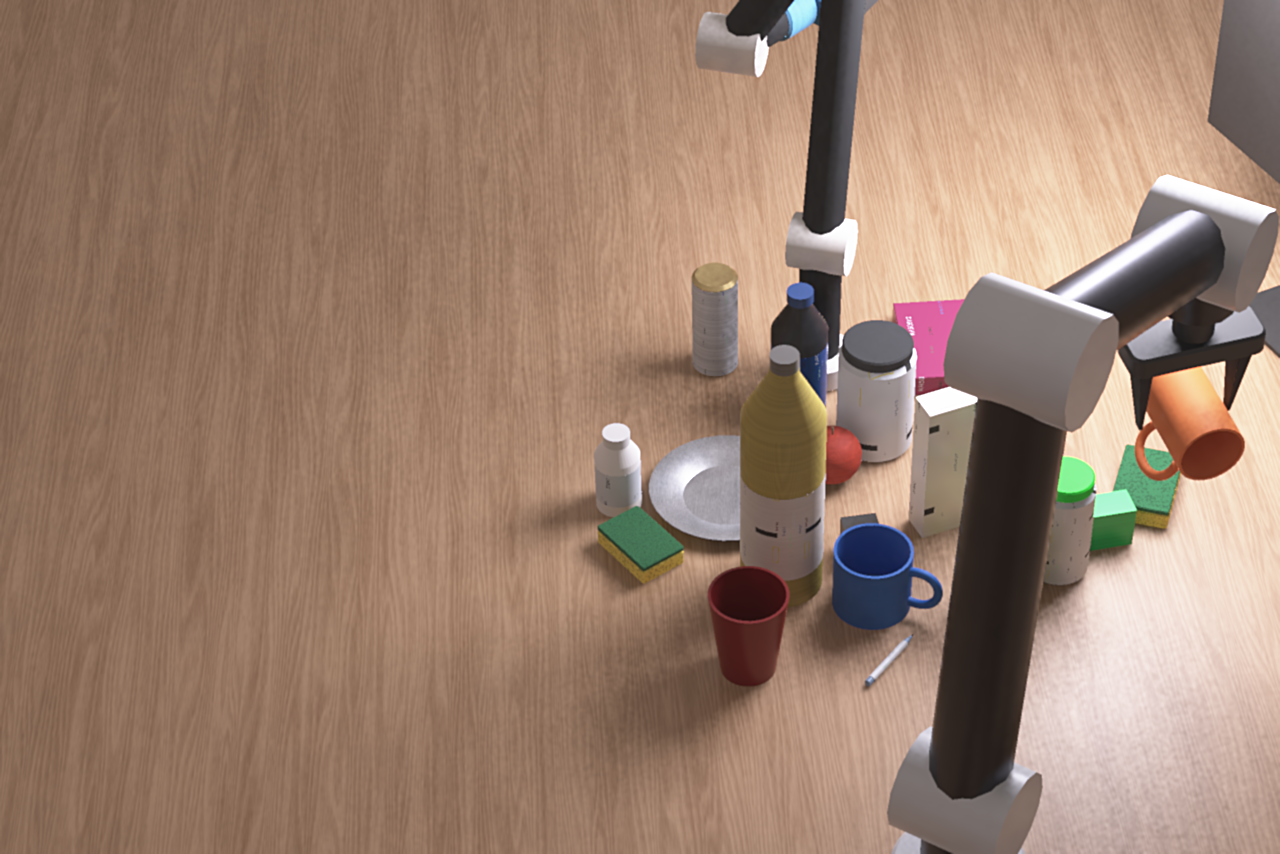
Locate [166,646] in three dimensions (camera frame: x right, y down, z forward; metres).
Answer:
(-0.498, 0.231, 2.830)

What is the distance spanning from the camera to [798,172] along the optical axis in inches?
135.67

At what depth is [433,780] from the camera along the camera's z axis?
8.790ft

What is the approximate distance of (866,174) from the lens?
343.9 centimetres

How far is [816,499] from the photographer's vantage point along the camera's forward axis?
277.1 centimetres

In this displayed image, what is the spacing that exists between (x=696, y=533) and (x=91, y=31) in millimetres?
1340

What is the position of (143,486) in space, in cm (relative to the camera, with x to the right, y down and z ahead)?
(-55.8, 6.7, 302.1)

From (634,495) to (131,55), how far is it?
1.17 metres

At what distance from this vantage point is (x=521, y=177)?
3.45m

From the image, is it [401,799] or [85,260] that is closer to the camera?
[401,799]

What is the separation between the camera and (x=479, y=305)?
3.25 m

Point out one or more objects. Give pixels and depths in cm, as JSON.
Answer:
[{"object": "cup", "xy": [748, 622], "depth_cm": 268.9}, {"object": "sponge", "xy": [1145, 490], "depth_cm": 293.7}]

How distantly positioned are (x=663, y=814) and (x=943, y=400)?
0.54 metres

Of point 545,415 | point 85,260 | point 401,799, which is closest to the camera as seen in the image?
point 401,799

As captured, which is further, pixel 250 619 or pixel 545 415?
pixel 545 415

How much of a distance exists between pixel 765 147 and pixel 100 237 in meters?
0.86

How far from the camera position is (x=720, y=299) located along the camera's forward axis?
306.1cm

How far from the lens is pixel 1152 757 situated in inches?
105.49
